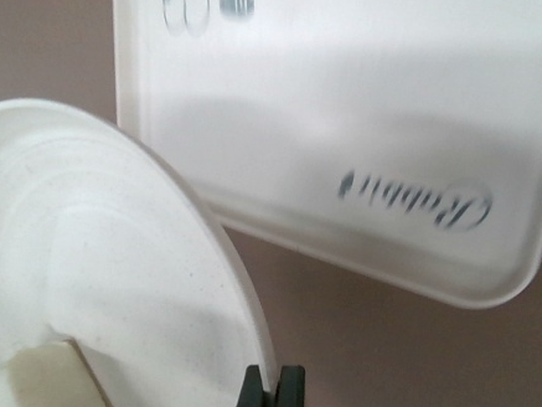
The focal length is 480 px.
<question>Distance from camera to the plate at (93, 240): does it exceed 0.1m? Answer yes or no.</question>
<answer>Yes</answer>
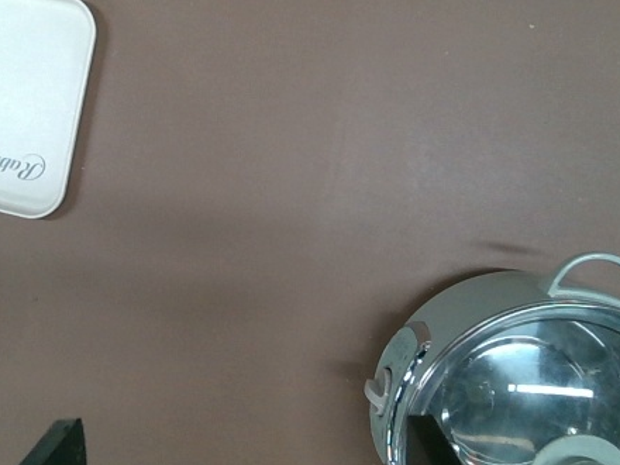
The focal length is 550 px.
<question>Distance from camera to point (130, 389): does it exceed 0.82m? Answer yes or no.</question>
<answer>No</answer>
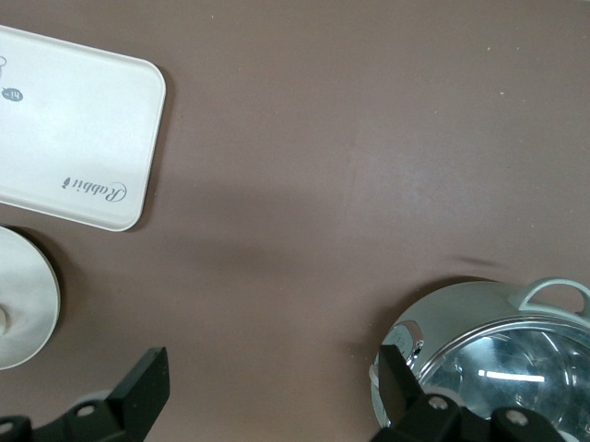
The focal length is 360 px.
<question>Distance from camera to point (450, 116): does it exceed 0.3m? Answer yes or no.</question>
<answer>Yes</answer>
